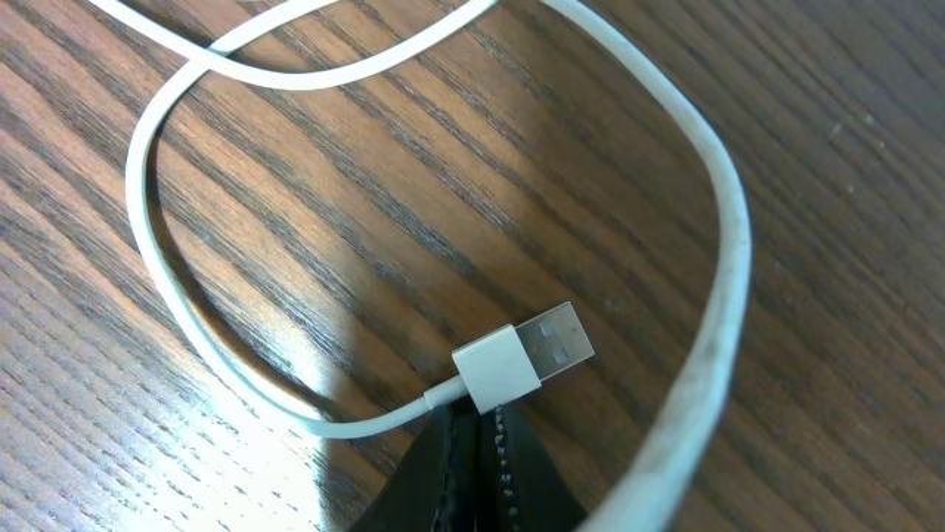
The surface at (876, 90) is 0.0 inches above the table.
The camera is 3.9 inches above the table.
